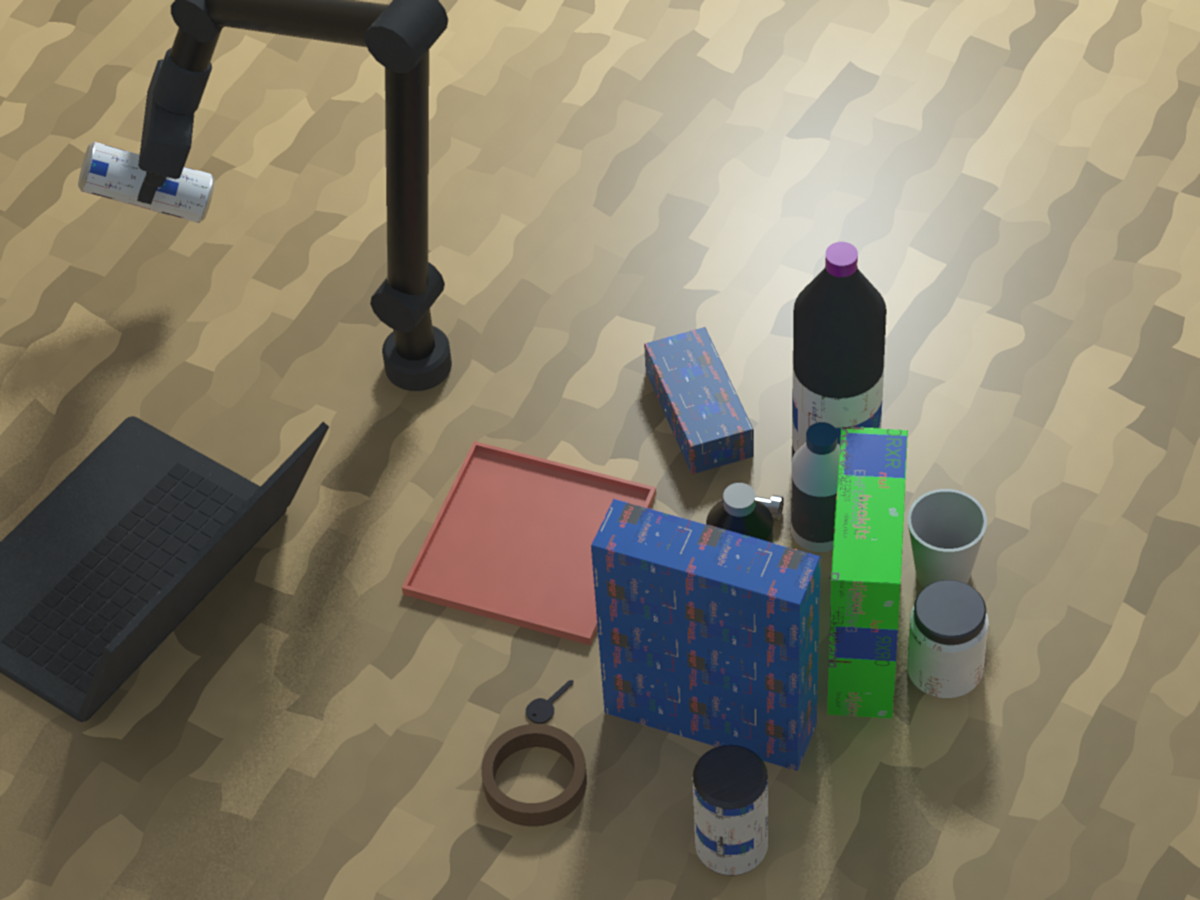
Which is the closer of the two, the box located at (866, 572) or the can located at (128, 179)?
The box is nearer.
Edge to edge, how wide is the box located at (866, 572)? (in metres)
Roughly 0.06 m.
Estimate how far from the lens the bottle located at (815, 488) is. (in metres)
2.68 m.
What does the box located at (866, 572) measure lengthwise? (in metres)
Somewhere around 0.27 m.
